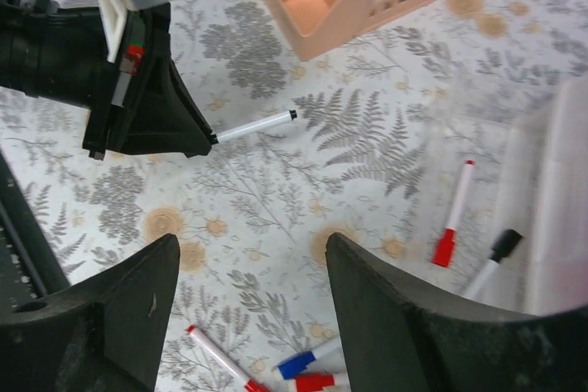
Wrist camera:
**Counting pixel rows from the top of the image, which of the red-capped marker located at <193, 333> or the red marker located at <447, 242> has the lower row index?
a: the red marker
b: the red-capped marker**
a

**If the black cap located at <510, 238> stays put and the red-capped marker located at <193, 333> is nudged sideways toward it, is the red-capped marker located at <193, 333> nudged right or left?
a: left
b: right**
b

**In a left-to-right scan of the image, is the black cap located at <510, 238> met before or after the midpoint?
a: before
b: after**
b

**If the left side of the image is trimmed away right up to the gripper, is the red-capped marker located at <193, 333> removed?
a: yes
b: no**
a

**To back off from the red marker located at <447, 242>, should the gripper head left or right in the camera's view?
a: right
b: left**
b

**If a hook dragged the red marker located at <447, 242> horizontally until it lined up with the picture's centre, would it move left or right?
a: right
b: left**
b

